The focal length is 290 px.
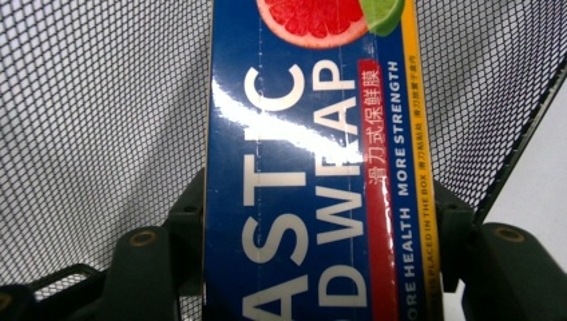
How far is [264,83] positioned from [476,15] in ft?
0.525

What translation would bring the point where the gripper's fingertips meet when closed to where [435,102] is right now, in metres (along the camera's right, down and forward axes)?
(0.078, -0.040, 0.054)

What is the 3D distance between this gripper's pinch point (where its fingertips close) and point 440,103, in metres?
0.105

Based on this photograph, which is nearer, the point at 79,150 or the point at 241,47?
the point at 241,47

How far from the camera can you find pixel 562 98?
0.157 metres

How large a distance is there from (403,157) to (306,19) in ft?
0.132

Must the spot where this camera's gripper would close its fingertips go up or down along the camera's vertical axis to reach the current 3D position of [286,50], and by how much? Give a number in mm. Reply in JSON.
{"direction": "up", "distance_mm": 33}

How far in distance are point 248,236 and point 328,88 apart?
38 millimetres

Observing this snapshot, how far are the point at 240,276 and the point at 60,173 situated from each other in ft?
0.648

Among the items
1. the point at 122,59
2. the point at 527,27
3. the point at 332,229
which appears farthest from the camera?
the point at 122,59

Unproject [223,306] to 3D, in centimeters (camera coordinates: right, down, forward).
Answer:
(-1.3, 3.2, 6.3)

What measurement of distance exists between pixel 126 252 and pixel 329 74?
0.201 feet

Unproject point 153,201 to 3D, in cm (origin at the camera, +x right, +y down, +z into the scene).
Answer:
(-8.5, 2.7, 19.0)

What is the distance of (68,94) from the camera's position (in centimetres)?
19.7

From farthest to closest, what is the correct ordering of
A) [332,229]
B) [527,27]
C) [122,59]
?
[122,59], [527,27], [332,229]

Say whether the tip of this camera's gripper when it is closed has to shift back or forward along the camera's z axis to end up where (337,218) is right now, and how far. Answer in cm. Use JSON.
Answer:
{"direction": "back", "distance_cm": 4.8}

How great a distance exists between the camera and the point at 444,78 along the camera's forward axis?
0.165m

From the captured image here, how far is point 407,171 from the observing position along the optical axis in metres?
0.066

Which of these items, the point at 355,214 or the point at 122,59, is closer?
the point at 355,214

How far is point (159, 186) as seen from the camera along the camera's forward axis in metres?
0.189

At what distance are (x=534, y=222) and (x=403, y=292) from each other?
0.148 meters

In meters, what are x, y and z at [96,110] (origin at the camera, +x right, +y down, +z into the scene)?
(-0.125, -0.034, 0.194)

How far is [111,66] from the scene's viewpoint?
192 mm

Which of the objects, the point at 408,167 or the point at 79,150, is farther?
the point at 79,150

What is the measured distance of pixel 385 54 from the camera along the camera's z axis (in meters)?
0.069

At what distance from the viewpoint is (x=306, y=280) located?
0.206 ft

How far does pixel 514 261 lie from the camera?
60mm
